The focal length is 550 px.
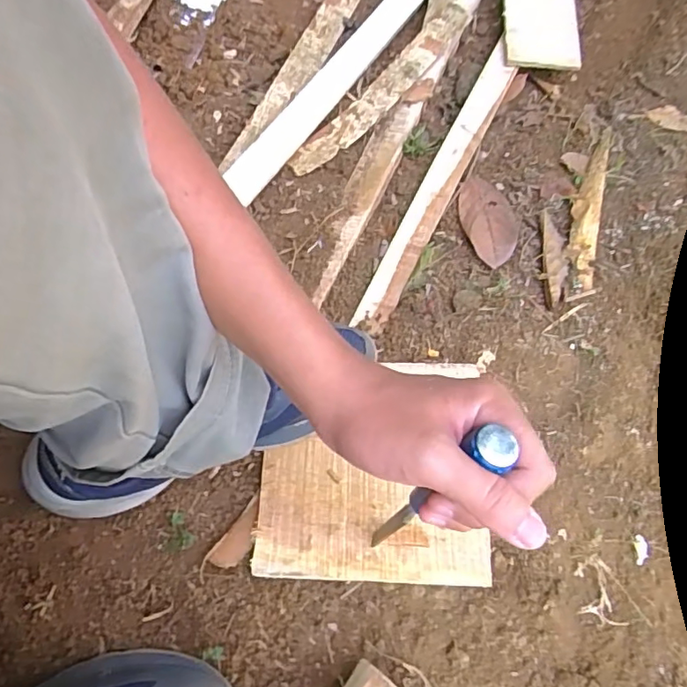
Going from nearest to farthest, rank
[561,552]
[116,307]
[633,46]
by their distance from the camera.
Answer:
[116,307] < [561,552] < [633,46]

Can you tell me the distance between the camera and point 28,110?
13.0 cm

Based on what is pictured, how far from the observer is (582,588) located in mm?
506

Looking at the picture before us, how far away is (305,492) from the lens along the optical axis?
47.4cm

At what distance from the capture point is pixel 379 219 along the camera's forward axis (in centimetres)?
62.6

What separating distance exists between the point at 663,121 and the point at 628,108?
4.3cm

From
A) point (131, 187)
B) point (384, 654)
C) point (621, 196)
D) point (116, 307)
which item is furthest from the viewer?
point (621, 196)

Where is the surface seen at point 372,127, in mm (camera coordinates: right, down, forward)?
(34, -257, 659)

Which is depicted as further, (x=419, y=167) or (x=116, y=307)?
(x=419, y=167)

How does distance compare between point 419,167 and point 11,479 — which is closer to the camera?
point 11,479

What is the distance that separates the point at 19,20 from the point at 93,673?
0.430 metres

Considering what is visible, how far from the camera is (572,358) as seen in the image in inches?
21.62

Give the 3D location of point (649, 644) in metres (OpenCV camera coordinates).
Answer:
(0.287, 0.282, 0.519)

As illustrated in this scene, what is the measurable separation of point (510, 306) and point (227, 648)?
40.5 centimetres

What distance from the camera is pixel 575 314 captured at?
0.566 metres

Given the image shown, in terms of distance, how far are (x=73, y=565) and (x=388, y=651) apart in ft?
0.866

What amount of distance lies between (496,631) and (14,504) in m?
0.418

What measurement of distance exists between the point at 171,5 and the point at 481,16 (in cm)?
40.1

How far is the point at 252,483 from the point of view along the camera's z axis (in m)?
0.493

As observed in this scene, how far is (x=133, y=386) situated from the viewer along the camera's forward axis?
22.6 cm

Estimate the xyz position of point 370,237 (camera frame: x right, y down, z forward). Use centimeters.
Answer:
(3.0, -11.8, 61.5)

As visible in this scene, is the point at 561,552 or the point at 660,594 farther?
the point at 660,594

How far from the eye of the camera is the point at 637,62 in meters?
0.691
